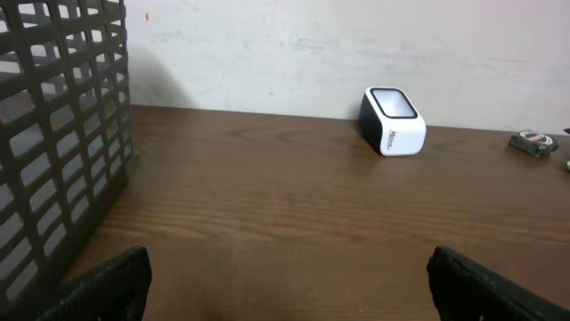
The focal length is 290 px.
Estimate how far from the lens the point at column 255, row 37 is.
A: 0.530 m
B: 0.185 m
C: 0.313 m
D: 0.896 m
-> A
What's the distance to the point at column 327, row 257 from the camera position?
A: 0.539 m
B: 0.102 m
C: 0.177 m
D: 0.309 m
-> D
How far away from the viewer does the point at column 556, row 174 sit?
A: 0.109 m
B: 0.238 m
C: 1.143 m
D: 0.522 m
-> D
